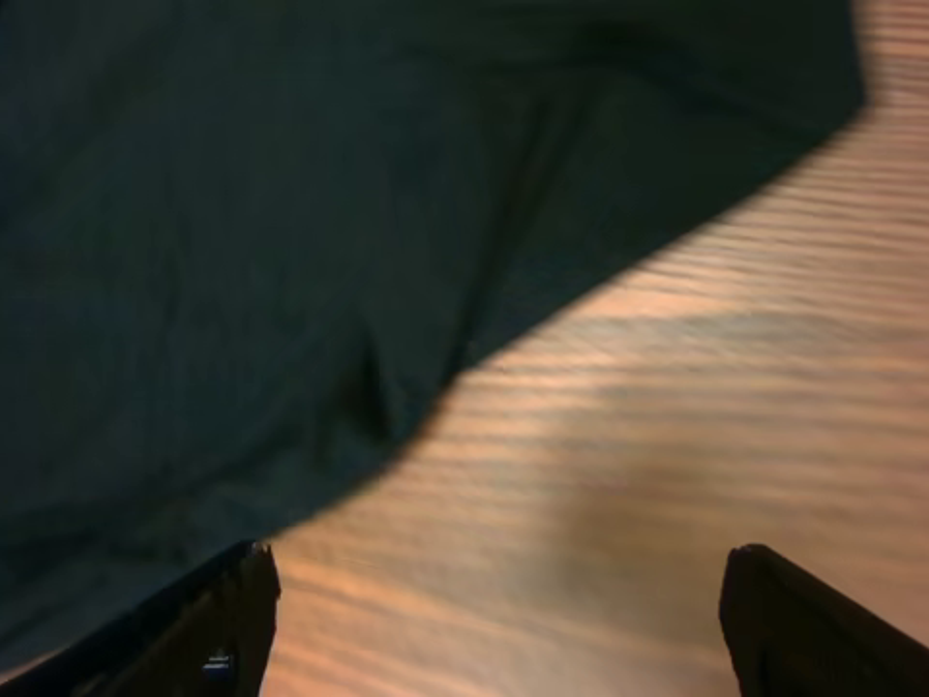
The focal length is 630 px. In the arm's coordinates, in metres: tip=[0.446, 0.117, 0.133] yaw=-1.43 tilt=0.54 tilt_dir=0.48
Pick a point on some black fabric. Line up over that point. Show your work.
Black fabric: at (246, 204)
Spot straight below the gripper: (575, 472)
Gap right in the image ≈ -0.141 m
Gap up in the image ≈ 0.110 m
Image right, in the arm's axes = (cos(yaw), sin(yaw)) = (cos(-1.43), sin(-1.43)) = (0.140, -0.990)
Image up, in the arm's axes = (-sin(yaw), cos(yaw)) = (0.990, 0.140)
Move = gap right * image right + gap up * image up = -0.141 * (0.140, -0.990) + 0.110 * (0.990, 0.140) = (0.089, 0.155) m
Goal = tip + move = (0.446, 0.117) + (0.089, 0.155) = (0.535, 0.272) m
Distance to move = sqrt(0.089^2 + 0.155^2) = 0.179 m
Lined up already (within 0.02 m)? 0.179 >= 0.02, so no
